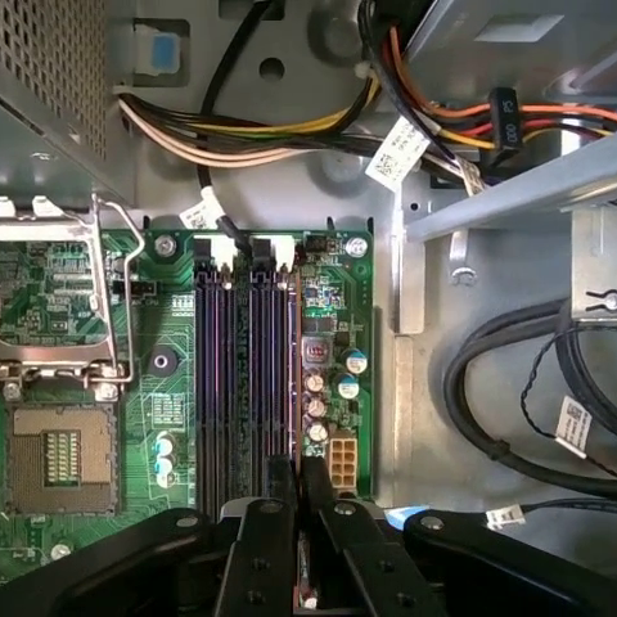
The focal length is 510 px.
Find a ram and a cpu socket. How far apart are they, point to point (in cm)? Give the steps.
Ram: pixel (296, 387), depth ≈ 18.5 cm
Cpu socket: pixel (62, 455), depth ≈ 19.0 cm
Gap across the image ≈ 9.2 cm
Depth gap = 19.0 - 18.5 = 0.5 cm
Distance = sqrt(gap across the image^2 + depth gap^2) = sqrt(9.2^2 + 0.5^2) = 9.2 cm
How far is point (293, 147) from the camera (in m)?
0.19
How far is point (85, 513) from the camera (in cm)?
19.1
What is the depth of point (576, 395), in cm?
18.5
